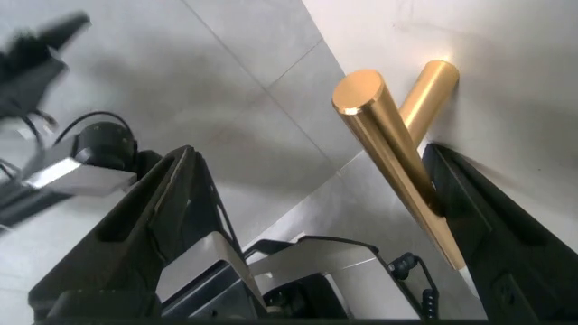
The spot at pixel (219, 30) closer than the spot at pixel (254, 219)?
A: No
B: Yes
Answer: B
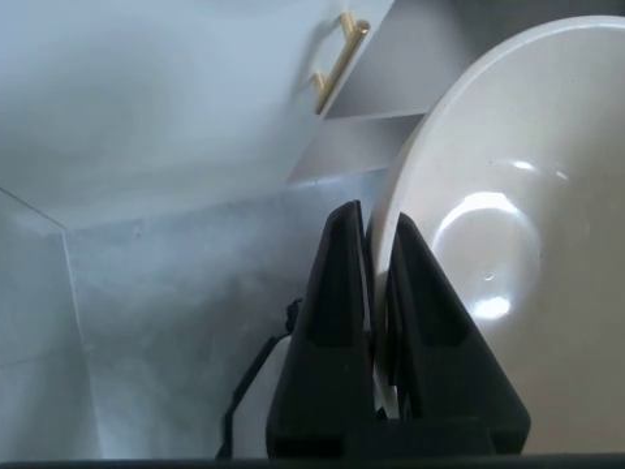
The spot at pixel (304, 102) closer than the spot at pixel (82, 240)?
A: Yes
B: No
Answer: A
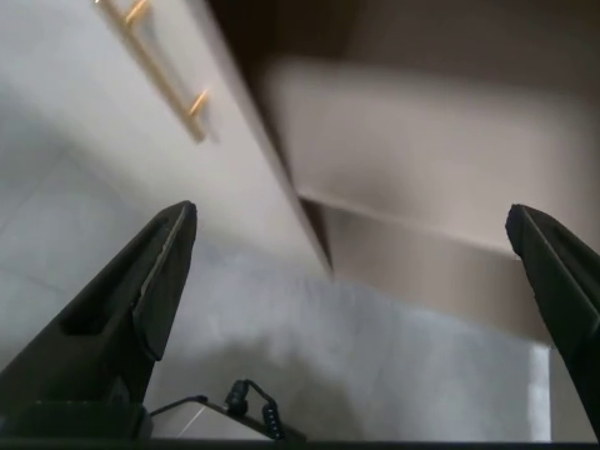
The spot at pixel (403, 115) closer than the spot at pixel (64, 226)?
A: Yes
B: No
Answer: A
